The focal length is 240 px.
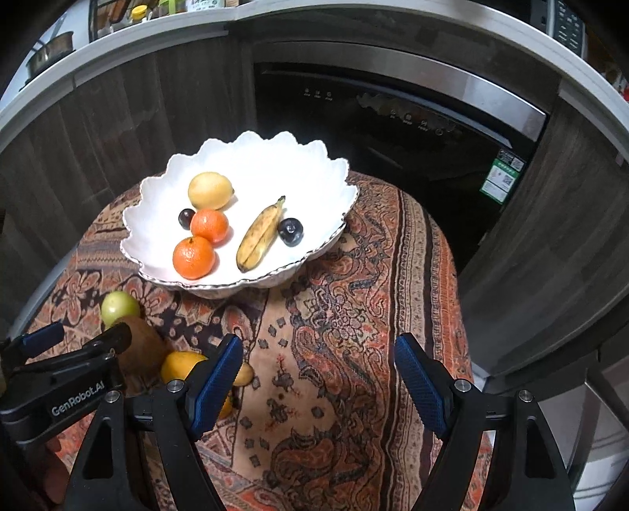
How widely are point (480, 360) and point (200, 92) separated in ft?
3.352

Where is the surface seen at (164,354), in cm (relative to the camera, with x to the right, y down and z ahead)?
(-14.0, 7.6, 17.9)

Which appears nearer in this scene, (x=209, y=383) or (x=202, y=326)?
(x=209, y=383)

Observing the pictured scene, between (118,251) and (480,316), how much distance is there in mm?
720

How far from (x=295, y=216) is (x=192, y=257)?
13.5cm

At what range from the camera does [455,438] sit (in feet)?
0.156

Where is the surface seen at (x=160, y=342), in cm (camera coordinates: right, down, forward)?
(-14.3, 6.5, 17.9)

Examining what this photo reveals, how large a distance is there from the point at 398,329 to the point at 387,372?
0.151ft

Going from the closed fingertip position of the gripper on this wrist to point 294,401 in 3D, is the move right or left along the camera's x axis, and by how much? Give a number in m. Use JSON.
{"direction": "left", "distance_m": 0.021}

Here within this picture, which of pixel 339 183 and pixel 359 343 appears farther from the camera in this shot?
pixel 339 183

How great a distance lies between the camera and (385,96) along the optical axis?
1.022 feet

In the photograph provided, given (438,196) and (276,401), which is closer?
(276,401)

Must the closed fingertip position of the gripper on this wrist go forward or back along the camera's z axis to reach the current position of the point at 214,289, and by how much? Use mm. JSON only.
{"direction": "forward", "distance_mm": 42}

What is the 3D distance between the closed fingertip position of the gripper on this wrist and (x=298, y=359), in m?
0.084

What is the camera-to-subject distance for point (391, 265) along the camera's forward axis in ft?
0.884

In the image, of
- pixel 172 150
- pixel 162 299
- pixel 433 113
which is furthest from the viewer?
pixel 172 150

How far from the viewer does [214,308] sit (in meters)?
0.232

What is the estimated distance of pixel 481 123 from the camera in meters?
0.244

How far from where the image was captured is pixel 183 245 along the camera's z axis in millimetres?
220

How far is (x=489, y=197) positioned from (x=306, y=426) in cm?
40.1

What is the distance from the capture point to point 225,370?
0.089 metres

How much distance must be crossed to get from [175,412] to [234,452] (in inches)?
5.56

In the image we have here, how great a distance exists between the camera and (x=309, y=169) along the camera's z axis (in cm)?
31.0

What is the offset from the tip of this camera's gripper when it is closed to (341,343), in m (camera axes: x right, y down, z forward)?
(0.020, 0.030, 0.084)

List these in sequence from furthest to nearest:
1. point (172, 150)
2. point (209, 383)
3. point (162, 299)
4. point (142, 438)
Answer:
point (172, 150)
point (162, 299)
point (142, 438)
point (209, 383)

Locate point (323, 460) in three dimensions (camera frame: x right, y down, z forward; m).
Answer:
(0.004, 0.152, 0.150)

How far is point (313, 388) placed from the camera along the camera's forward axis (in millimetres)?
188
